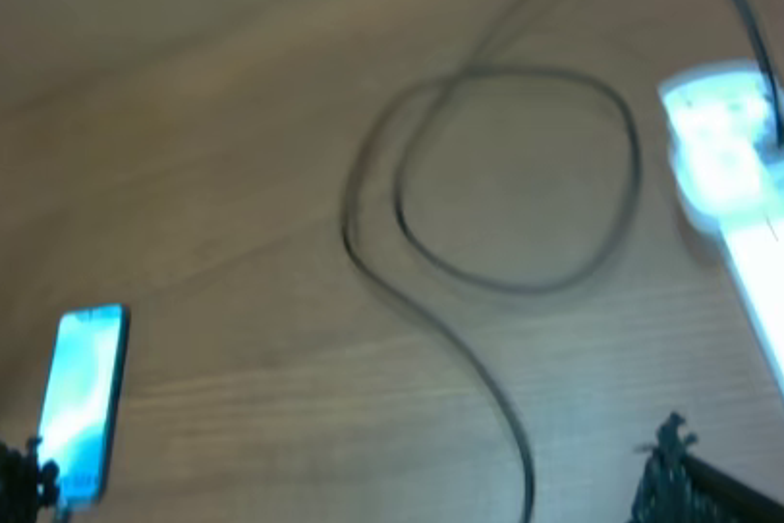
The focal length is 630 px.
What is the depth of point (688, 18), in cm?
44.9
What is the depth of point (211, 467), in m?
0.453
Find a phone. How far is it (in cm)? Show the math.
Pixel: (89, 344)
Endpoints: (65, 504), (95, 307)
Size in pixels = sqrt((95 - 65)^2 + (504 - 307)^2) = 199 px
Actual size: about 16.1 cm
Depth = focal length * actual size / size in pixels = 630 * 16.1 / 199 = 51.0 cm
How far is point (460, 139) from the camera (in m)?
0.484
